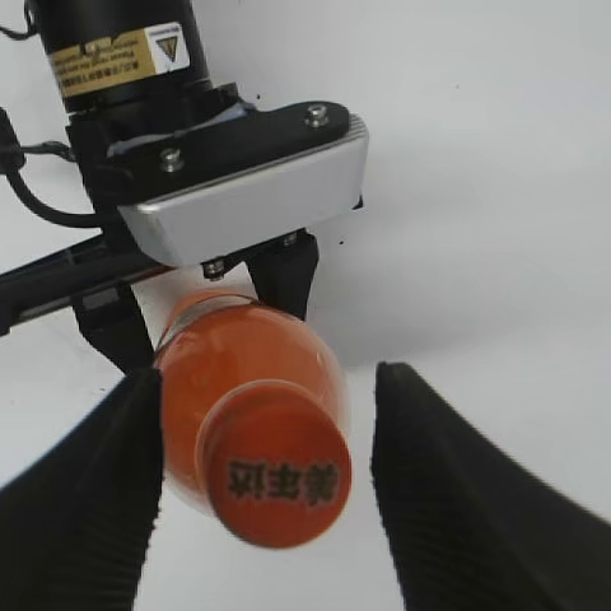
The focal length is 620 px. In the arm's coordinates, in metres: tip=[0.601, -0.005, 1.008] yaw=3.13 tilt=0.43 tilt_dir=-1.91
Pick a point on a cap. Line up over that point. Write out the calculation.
Cap: pixel (274, 470)
Spot straight below the gripper: (273, 414)
Gap right in the picture ≈ -0.001 m
Gap up in the picture ≈ -0.010 m
Picture right, in the arm's axes = (cos(yaw), sin(yaw)) = (cos(3.13), sin(3.13)) = (-1.000, 0.012)
Picture up, in the arm's axes = (-sin(yaw), cos(yaw)) = (-0.012, -1.000)
Move = gap right · picture right + gap up · picture up = -0.001 · (-1.000, 0.012) + (-0.010) · (-0.012, -1.000) = (0.001, 0.010) m
New position = tip + move = (0.601, -0.005) + (0.001, 0.010) = (0.602, 0.005) m
Distance to move = √(0.001² + 0.010²) = 0.010 m
Lined up already (within 0.02 m)? 0.010 < 0.02, so yes
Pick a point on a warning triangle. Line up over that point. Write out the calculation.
Warning triangle: pixel (168, 49)
Spot straight below the gripper: (273, 414)
Gap right in the picture ≈ -0.018 m
Gap up in the picture ≈ 0.104 m
Picture right, in the arm's axes = (cos(yaw), sin(yaw)) = (cos(3.13), sin(3.13)) = (-1.000, 0.012)
Picture up, in the arm's axes = (-sin(yaw), cos(yaw)) = (-0.012, -1.000)
Move = gap right · picture right + gap up · picture up = -0.018 · (-1.000, 0.012) + 0.104 · (-0.012, -1.000) = (0.017, -0.104) m
New position = tip + move = (0.601, -0.005) + (0.017, -0.104) = (0.618, -0.109) m
Distance to move = √(0.017² + (-0.104)²) = 0.105 m
Lined up already (within 0.02 m)? 0.105 ≥ 0.02, so no
